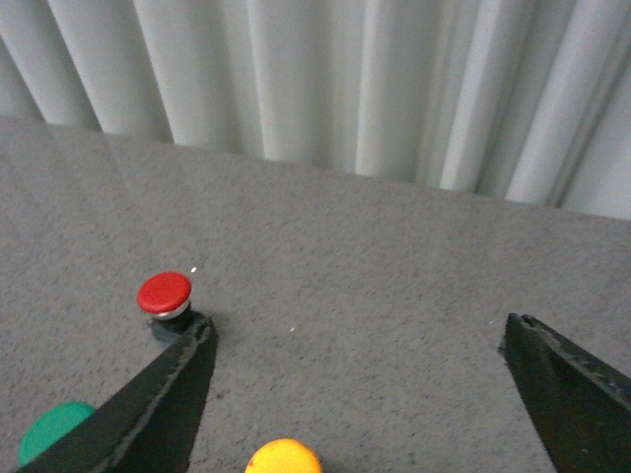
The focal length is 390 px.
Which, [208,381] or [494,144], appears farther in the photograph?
[494,144]

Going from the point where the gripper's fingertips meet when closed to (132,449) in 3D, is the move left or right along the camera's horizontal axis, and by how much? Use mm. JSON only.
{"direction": "left", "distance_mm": 38}

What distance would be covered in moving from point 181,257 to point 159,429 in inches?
14.45

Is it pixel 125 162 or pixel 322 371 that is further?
pixel 125 162

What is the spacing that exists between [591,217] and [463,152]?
16.6 centimetres

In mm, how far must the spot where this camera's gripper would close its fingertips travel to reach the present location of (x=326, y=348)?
242

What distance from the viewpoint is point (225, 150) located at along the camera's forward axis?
2.077 feet

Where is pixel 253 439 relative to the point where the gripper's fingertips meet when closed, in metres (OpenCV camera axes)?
(-0.052, 0.118, 0.176)

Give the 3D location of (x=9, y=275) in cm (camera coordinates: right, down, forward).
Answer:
(-31.8, 3.6, 40.3)

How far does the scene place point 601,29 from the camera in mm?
361

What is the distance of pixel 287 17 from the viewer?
458 mm

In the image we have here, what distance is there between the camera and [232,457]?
0.268 meters

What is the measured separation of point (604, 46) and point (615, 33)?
0.038 ft

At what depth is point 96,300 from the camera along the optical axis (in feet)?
1.233

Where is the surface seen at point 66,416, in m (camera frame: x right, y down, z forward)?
(-0.134, 0.094, 0.209)

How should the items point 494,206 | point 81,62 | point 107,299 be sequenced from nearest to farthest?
point 107,299 < point 494,206 < point 81,62

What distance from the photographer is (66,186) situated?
1.741 feet

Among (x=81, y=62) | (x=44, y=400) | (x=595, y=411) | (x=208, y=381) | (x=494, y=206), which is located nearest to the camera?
(x=595, y=411)

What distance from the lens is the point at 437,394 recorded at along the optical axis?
299mm

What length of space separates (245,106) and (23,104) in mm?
410

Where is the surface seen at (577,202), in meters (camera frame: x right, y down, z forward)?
(0.330, -0.049, 0.491)

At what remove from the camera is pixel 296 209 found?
483 millimetres

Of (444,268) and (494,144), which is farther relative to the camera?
(494,144)

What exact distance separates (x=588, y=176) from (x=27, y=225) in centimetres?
67.8

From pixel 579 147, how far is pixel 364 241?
0.880ft

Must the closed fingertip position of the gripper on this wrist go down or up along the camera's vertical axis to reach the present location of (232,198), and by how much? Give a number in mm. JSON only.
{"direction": "up", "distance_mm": 77}

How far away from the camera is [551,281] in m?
0.384
